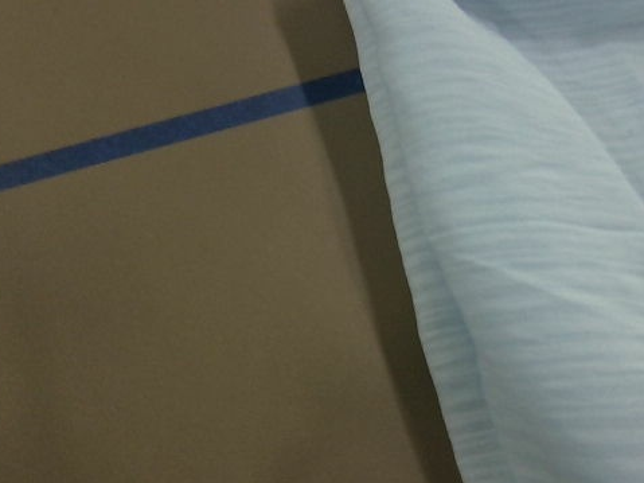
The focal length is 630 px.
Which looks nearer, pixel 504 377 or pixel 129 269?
pixel 504 377

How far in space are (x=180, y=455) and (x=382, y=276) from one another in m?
0.076

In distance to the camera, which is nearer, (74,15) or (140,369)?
(140,369)

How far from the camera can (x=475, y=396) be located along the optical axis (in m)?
0.167

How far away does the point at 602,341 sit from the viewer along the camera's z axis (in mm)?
151

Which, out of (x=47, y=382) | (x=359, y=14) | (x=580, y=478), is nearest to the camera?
(x=580, y=478)

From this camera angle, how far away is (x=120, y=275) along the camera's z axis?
189 millimetres

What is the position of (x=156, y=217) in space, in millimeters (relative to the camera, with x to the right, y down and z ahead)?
(-51, -8, 195)

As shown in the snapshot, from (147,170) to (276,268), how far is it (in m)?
0.055

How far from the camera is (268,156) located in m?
0.202

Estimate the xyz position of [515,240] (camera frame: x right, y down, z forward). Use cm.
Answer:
(5.0, 0.0, 16.1)

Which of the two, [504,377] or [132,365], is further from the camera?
[132,365]

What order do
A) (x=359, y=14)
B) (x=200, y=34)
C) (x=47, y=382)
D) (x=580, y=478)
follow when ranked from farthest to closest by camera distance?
(x=200, y=34)
(x=359, y=14)
(x=47, y=382)
(x=580, y=478)

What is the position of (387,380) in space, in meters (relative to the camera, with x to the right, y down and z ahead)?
(0.018, 0.039, 0.175)

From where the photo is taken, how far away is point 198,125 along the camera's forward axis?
20.8 centimetres

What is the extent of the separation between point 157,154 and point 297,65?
5.7 cm

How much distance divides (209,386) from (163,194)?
0.062 meters

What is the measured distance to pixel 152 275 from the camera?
0.618ft

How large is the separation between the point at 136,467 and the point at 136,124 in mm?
109

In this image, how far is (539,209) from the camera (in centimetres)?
16.4

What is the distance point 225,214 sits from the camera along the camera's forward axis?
19.4cm

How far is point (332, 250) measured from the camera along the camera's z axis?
0.621 ft

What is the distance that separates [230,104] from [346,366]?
0.096 meters
